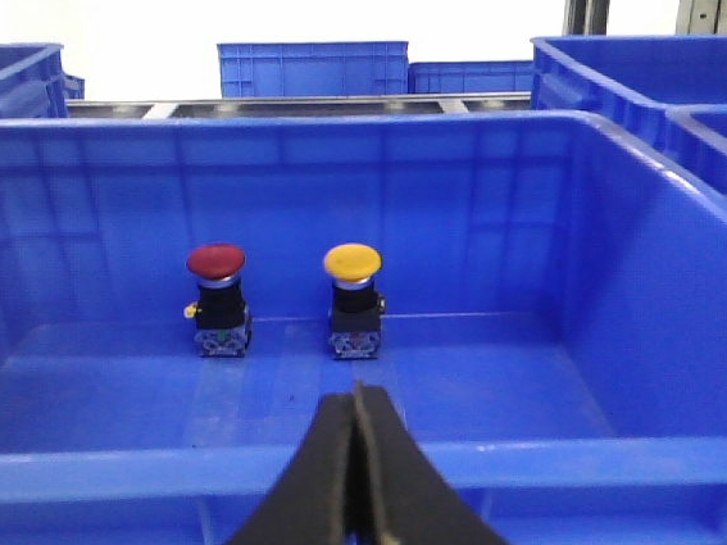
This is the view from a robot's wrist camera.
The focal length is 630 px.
Operator: Give me the depth of the yellow button @ x=353, y=286. No need to be exact.
Robot: about 0.40m
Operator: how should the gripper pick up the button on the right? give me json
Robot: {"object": "yellow-capped push button", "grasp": "close the fingers around the sides of the black body", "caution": "grip gently and avoid pressing down on the cap"}
Operator: Determine the distance from the yellow button @ x=353, y=286 to the red button @ x=216, y=286. No need to be exact.
Robot: about 0.09m
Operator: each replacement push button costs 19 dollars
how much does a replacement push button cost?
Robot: a replacement push button costs 19 dollars.
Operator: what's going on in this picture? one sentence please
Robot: a dark gripper points into a blue plastic bin holding two push buttons with black bodies, one with a red cap and one with a yellow cap, and there are more blue bins around it.
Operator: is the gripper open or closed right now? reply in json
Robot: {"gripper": "closed"}
